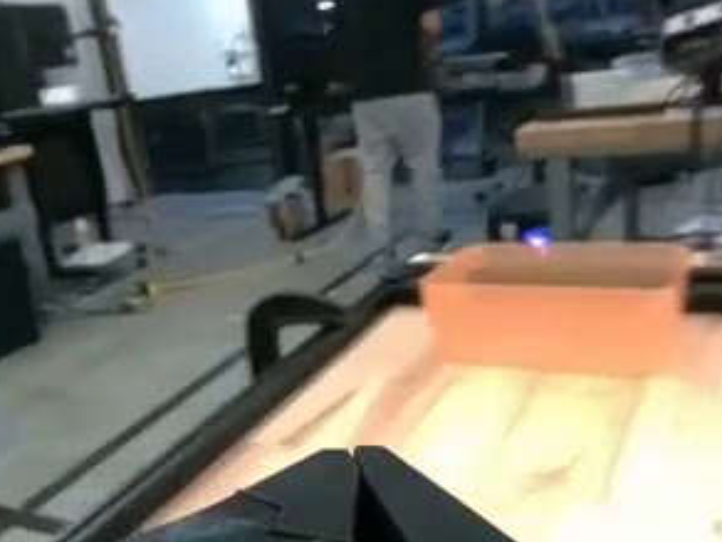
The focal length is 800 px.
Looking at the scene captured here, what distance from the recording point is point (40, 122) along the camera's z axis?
400.8cm

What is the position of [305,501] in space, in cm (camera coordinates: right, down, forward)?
(-0.6, 2.4, 8.3)

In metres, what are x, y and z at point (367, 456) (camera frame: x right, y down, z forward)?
(0.001, 0.023, 0.100)

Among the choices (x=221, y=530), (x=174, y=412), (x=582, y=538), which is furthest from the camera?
(x=174, y=412)

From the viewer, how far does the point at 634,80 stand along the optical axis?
2.23 meters

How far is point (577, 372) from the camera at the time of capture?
61.4 centimetres

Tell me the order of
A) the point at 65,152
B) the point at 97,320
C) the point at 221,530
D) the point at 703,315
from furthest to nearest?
the point at 65,152
the point at 97,320
the point at 703,315
the point at 221,530

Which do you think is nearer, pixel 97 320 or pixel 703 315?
pixel 703 315

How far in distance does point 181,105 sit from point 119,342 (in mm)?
2424

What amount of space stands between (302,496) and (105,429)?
257.3 cm

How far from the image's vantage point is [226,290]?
383.0 cm

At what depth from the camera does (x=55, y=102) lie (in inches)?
162.28

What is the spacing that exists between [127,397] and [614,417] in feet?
7.89

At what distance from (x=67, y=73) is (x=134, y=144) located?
1.02 meters

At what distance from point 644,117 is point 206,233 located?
3.42 metres

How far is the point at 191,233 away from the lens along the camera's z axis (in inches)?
194.98

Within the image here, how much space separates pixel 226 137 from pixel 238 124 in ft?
0.38

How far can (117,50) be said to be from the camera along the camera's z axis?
16.913 ft

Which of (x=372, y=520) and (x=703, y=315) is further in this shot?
(x=703, y=315)

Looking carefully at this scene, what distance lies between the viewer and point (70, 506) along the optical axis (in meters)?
2.02

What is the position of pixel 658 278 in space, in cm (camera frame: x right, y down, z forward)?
(23.8, 0.8, 68.1)

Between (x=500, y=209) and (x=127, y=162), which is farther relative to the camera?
(x=127, y=162)

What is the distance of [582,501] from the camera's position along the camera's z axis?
0.44 m
